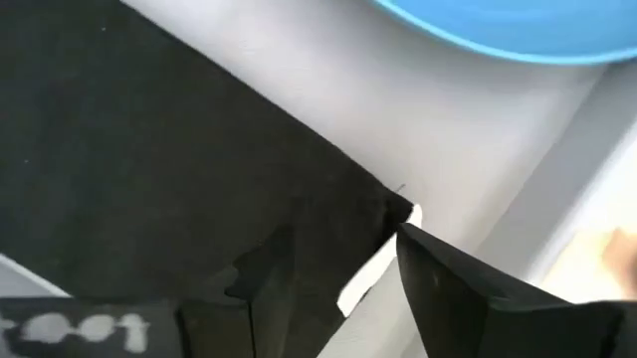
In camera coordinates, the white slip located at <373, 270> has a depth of 13.2 cm.
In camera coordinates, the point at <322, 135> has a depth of 15.1 cm.
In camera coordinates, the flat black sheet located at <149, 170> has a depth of 14.1 cm.
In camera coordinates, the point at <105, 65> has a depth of 13.6 cm.
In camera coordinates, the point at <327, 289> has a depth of 14.5 cm.
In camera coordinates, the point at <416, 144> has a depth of 15.5 cm.
